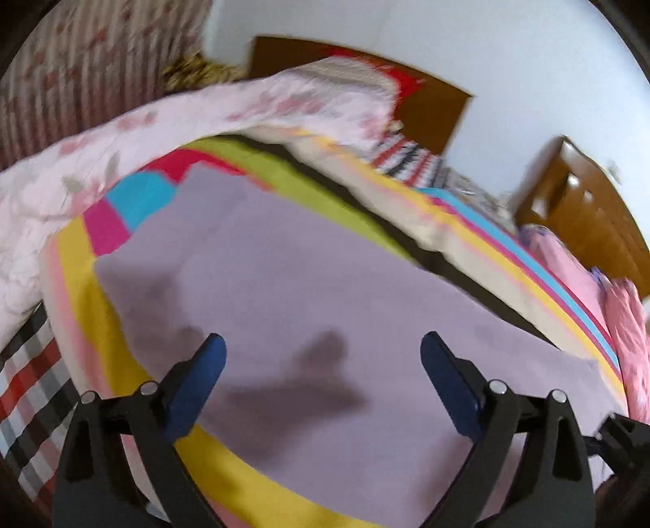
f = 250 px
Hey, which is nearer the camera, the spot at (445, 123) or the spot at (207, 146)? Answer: spot at (207, 146)
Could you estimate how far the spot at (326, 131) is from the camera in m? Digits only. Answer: 0.745
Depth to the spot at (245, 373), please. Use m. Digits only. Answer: 0.137
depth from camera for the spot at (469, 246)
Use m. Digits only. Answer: 0.314
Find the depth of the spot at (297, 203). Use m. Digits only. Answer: 0.232
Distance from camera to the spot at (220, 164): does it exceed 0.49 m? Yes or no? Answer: No
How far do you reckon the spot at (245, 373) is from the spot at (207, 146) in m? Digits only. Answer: 0.283
